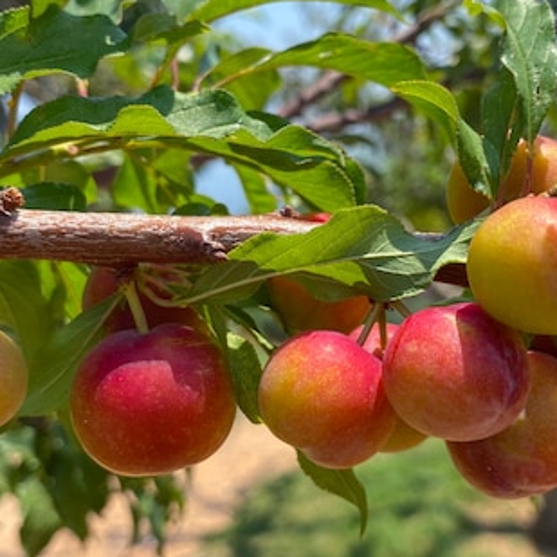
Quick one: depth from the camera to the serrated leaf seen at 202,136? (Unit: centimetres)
36.0 cm
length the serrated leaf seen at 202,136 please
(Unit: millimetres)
90 mm
